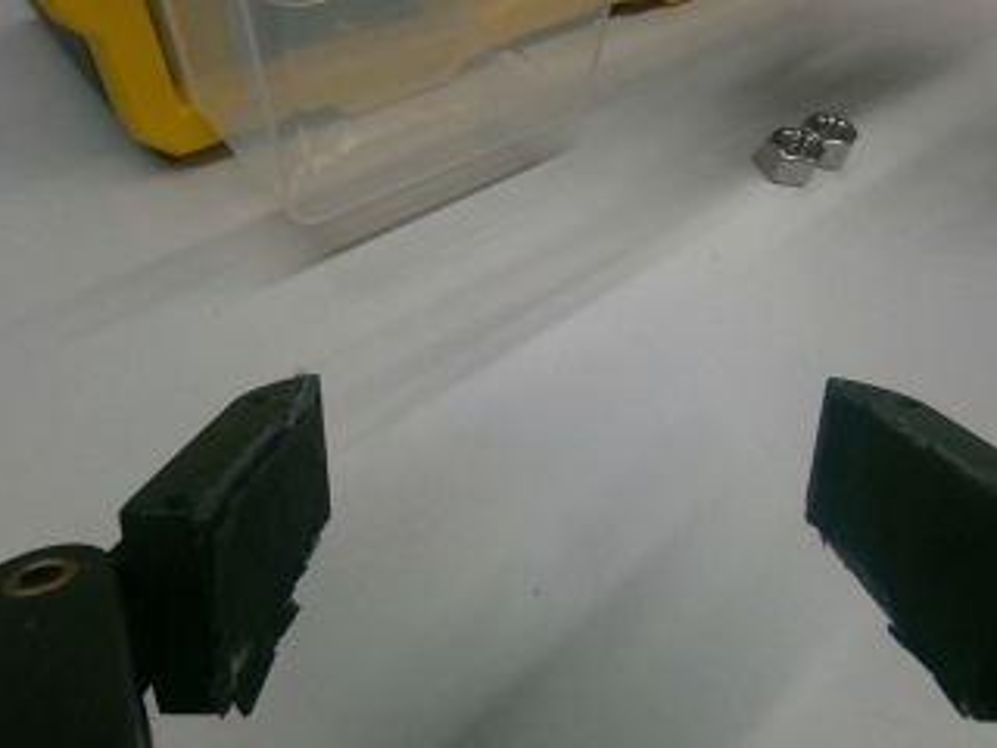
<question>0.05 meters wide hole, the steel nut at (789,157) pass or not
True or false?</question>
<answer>True</answer>
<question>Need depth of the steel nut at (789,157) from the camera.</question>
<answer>That's 0.261 meters.</answer>
